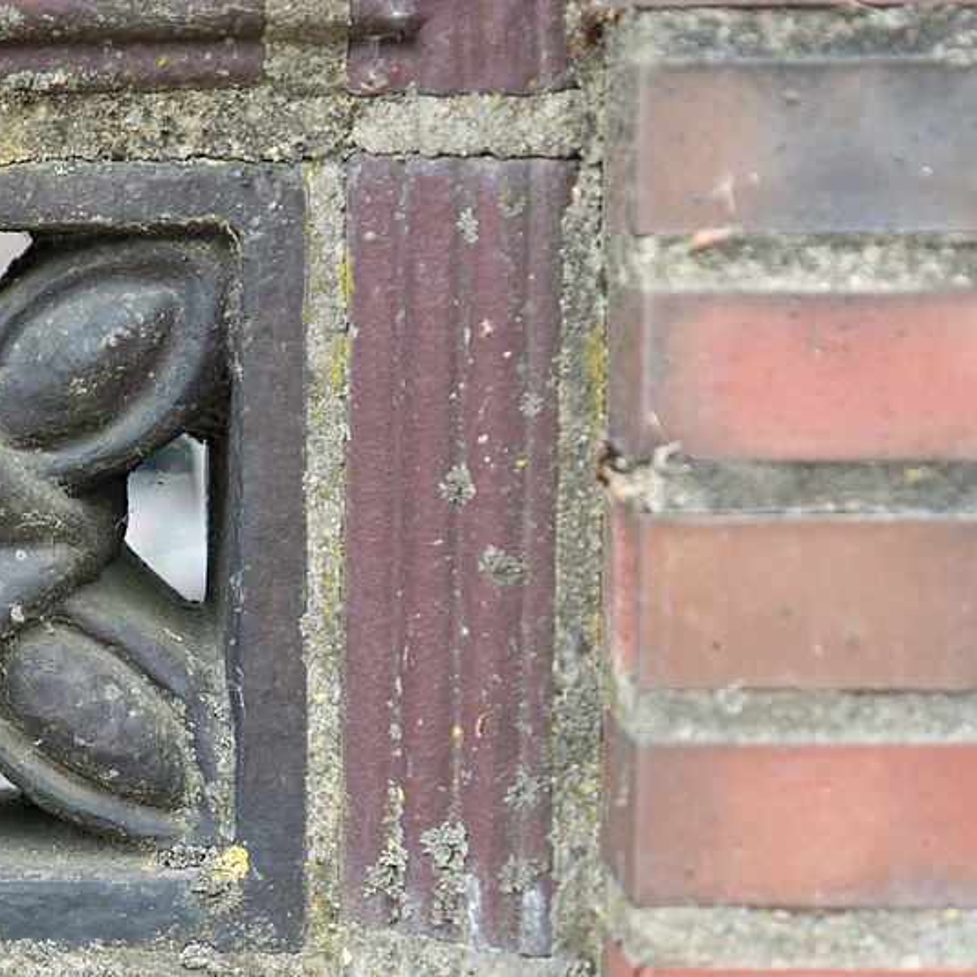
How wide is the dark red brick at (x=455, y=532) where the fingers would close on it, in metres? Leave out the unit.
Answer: 0.064
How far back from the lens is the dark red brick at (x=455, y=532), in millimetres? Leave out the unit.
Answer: 746
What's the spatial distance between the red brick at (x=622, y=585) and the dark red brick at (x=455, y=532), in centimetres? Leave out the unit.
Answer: 5.8
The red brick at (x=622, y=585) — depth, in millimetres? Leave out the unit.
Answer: 721
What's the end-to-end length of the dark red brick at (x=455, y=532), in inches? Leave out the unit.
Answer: 9.7
